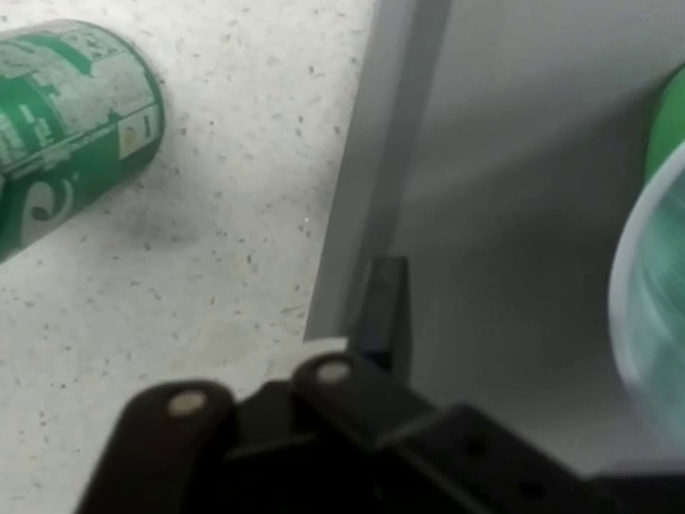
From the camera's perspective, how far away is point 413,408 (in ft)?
0.343

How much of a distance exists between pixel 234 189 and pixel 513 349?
4.43 inches

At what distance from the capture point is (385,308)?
13.9 centimetres

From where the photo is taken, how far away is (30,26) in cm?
26.5

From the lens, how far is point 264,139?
0.285 meters

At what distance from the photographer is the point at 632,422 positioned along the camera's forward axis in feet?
0.955

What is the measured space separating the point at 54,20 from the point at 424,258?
0.461ft

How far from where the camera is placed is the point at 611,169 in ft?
0.838

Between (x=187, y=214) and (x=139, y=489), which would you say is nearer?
(x=139, y=489)

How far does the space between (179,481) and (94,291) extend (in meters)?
0.243

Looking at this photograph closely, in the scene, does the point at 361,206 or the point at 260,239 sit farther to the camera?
the point at 260,239

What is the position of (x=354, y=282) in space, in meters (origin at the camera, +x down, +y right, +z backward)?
(0.008, 0.005, -0.282)

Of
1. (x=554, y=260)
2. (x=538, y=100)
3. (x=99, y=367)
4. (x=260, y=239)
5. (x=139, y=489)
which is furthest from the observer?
(x=99, y=367)

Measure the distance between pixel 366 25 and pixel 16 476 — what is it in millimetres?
242

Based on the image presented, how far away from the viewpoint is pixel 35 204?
22.1 centimetres

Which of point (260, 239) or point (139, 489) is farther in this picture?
point (260, 239)

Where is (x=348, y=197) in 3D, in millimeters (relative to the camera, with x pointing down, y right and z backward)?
(-19, 2, -266)

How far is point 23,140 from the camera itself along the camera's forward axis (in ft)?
0.707

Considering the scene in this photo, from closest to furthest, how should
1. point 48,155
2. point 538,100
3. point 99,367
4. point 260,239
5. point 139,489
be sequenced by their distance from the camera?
point 139,489, point 48,155, point 538,100, point 260,239, point 99,367

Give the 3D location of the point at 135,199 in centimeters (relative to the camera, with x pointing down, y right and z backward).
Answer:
(-2.1, -7.2, -30.7)

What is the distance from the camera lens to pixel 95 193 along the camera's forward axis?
0.835 ft

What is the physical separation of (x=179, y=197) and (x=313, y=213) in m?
0.048

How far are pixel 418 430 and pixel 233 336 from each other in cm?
23.1
